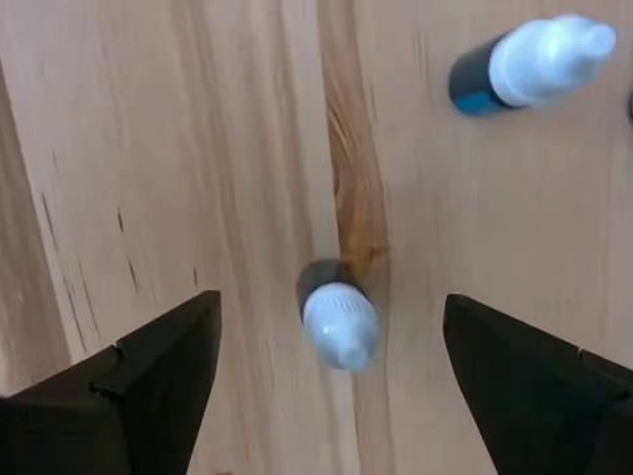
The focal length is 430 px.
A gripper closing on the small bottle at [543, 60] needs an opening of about 2 centimetres.
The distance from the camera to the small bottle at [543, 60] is 9 centimetres.
